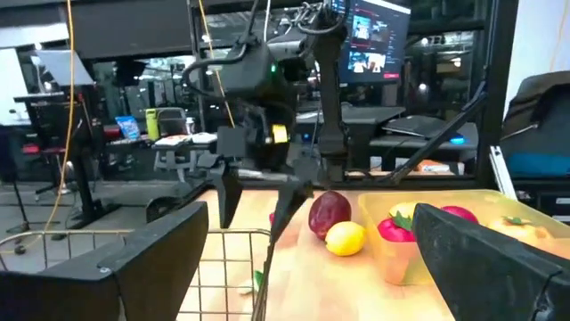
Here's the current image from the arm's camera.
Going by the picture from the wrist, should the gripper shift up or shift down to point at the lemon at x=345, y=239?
down
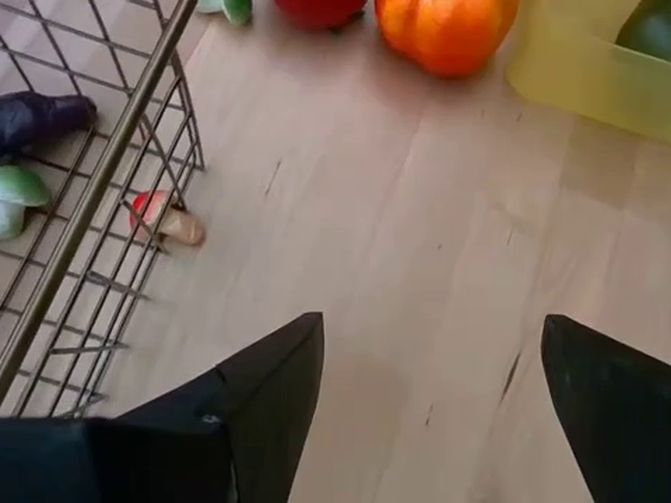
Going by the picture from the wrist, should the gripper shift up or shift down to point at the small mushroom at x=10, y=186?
up
